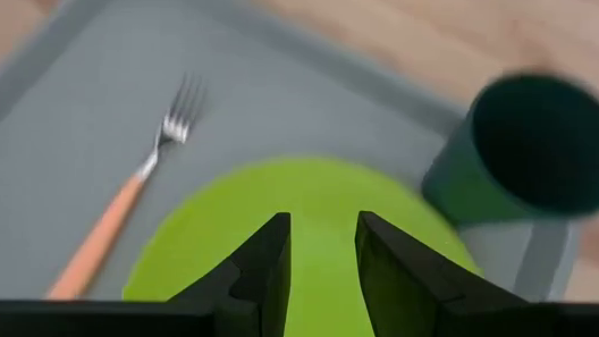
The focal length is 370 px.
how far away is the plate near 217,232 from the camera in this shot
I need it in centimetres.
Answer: 25.3 centimeters.
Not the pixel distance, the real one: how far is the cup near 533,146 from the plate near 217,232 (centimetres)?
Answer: 21.0 centimeters.
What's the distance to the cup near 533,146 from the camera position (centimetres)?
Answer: 23.0 centimeters.
